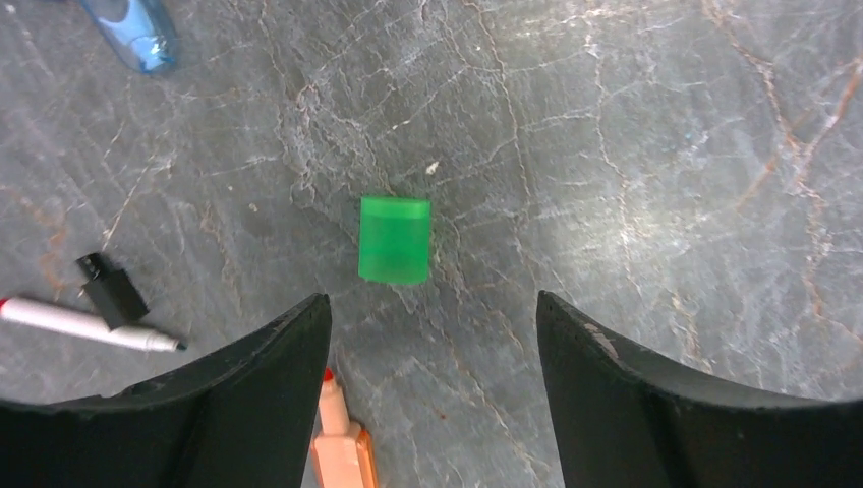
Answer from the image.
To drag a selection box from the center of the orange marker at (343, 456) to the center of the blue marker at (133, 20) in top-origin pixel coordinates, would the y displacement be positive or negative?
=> negative
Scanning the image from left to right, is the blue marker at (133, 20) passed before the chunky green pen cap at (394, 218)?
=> yes
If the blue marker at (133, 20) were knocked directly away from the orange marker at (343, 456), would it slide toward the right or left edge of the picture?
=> left
